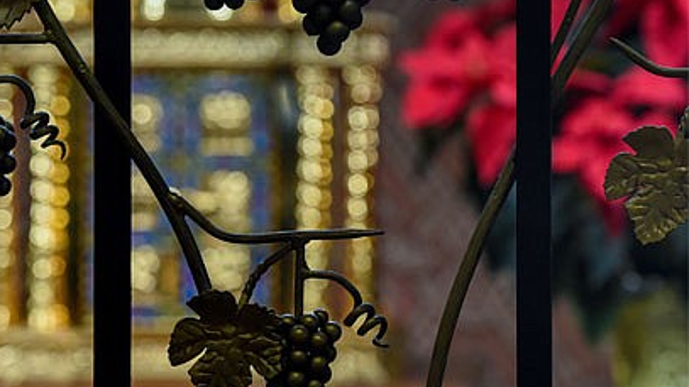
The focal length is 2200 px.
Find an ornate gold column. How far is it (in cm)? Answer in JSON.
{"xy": [48, 210], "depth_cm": 269.6}
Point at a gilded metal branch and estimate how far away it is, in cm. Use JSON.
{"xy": [129, 141], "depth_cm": 147.5}
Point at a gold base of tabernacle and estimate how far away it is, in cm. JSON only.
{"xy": [146, 359], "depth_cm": 265.8}
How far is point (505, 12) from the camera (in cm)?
250.8
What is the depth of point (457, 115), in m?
2.472
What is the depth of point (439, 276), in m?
3.318
